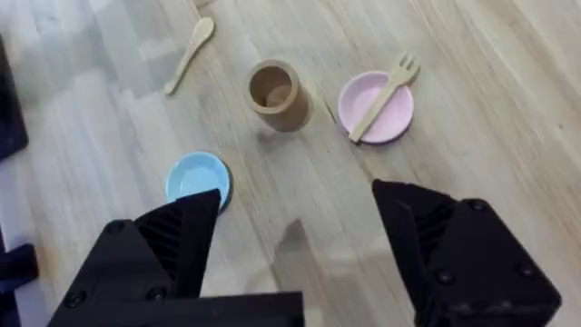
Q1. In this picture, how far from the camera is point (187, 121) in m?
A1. The depth is 0.412 metres.

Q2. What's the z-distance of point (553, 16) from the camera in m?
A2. Around 0.348 metres.

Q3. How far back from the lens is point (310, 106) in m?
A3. Roughly 0.384 metres.

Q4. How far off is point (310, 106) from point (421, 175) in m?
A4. About 0.144 metres apart.

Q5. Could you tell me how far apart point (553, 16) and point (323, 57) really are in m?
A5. The distance is about 0.243 metres.

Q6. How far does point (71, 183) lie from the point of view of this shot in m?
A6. Somewhere near 0.428 metres.

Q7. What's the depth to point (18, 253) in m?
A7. I'd estimate 0.405 metres.

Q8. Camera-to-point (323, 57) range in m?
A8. 0.392 metres.

